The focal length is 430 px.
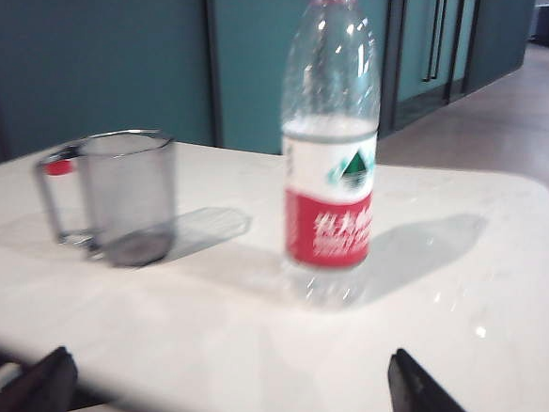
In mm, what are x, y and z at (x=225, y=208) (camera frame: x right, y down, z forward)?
(-56, 3, 487)

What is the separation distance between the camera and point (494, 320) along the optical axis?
0.307 m

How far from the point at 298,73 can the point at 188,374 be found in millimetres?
195

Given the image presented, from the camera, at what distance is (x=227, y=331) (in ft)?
0.976

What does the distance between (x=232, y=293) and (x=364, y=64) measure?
19.5 centimetres

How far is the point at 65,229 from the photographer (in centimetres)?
44.4

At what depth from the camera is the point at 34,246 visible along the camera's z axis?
0.411 m

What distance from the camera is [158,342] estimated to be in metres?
0.289

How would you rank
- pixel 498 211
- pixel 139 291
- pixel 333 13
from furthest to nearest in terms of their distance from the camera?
pixel 498 211, pixel 139 291, pixel 333 13

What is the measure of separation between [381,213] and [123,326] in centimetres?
29.0

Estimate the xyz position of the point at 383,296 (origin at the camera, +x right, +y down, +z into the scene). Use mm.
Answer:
(84, 70, 332)

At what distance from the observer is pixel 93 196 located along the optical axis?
33.0 centimetres

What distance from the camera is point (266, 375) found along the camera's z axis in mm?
262

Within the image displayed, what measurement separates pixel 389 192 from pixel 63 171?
45.0cm

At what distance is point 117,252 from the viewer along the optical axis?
0.355 m

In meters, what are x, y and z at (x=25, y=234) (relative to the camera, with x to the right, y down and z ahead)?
(-0.251, 0.029, 0.434)

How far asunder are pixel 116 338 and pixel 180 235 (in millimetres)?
147

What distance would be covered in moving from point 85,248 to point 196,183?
0.188 metres

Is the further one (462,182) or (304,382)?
(462,182)

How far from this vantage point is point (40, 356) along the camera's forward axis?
0.279 metres

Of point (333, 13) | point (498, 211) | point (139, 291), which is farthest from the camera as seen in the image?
point (498, 211)

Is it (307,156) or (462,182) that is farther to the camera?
(462,182)

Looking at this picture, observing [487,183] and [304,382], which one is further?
[487,183]
